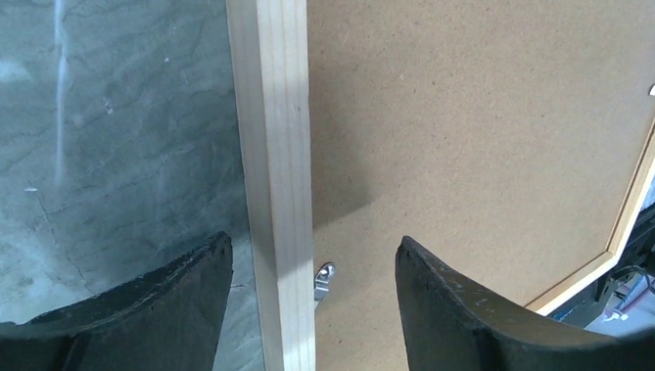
<question>What's the straight distance from the surface at (547, 17) over to the surface at (417, 180)? Roughly is fine.</question>
<answer>Somewhere around 10 centimeters.</answer>
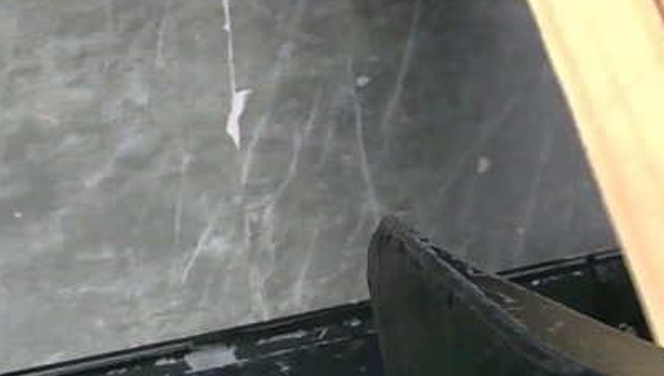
<question>What's the straight distance from the surface at (338, 250) over to the surface at (335, 78)? Roughly is fine.</question>
<answer>Somewhere around 10 centimeters.</answer>
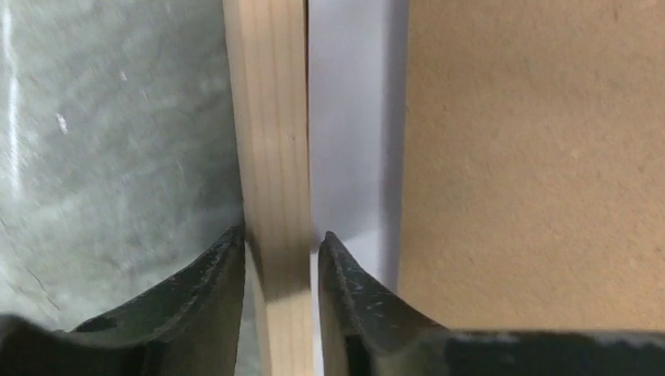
<question>What's the straight distance from the surface at (535, 227) over to the surface at (85, 127)? Roughly is fine.</question>
<answer>Somewhere around 14 centimeters.</answer>
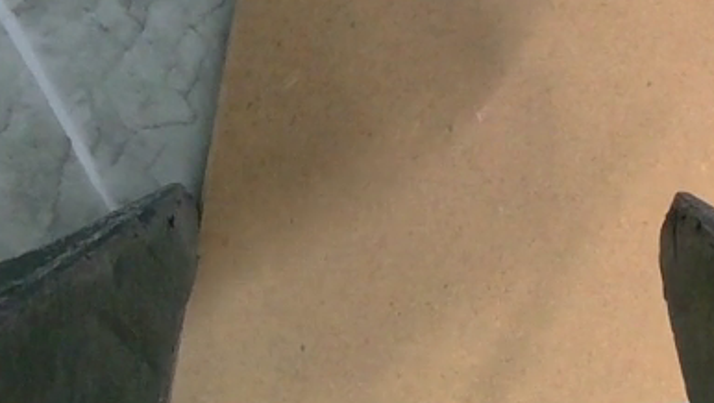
<question>What's the straight distance from the surface at (337, 52) over to the surface at (357, 89)? Roughly is fine.</question>
<answer>Somewhere around 1 centimeter.</answer>
